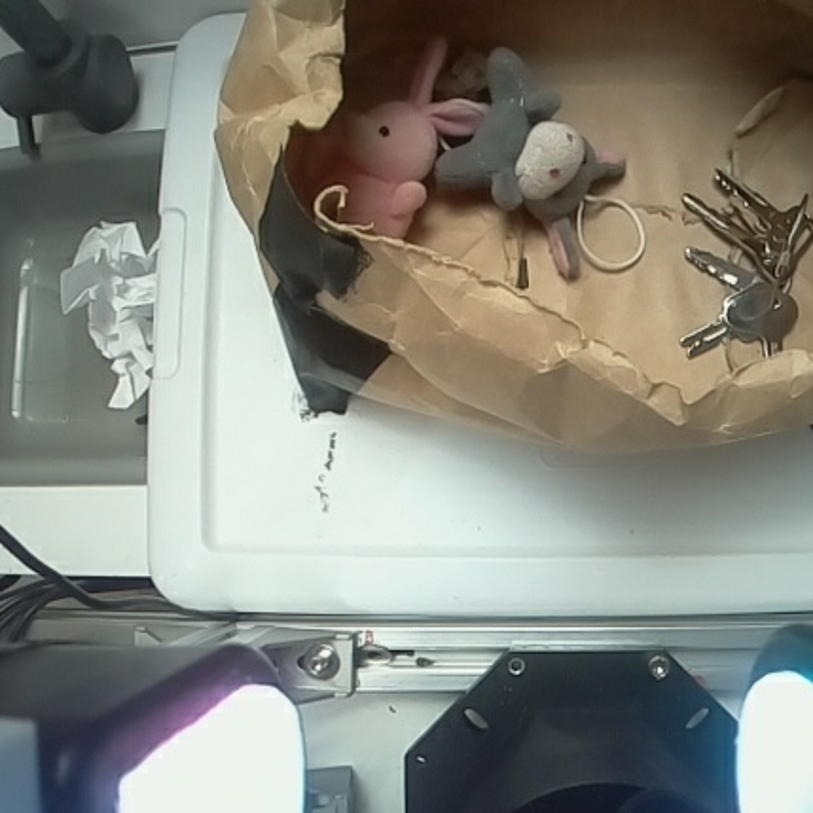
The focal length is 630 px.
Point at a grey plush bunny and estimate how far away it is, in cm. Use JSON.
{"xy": [482, 162], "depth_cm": 26.2}
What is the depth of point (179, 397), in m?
0.29
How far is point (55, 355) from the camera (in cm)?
30.8
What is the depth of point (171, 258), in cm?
29.4
